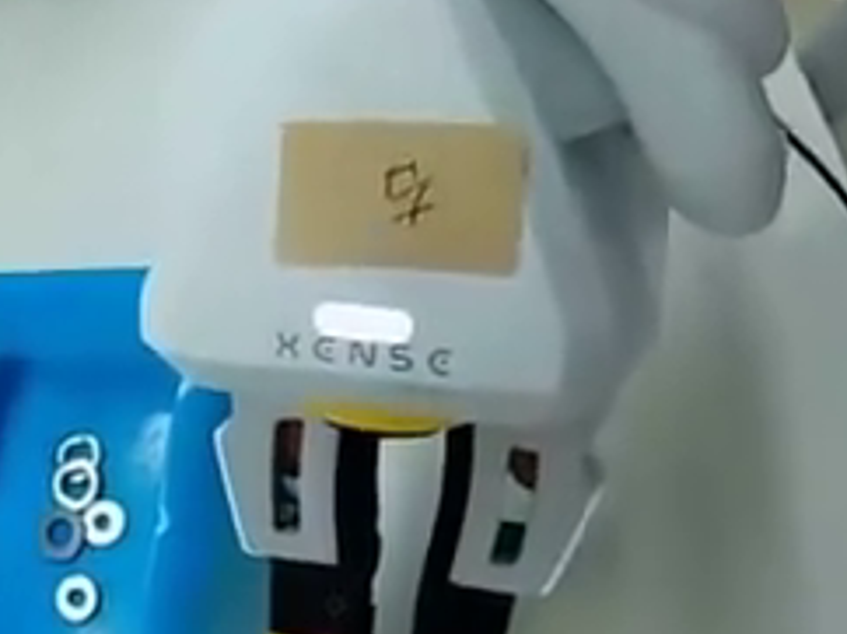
How long would the tan sticker be if I held it up to a ruler?
2.5 cm
From this photo, how wide is the tan sticker?
1.5 cm
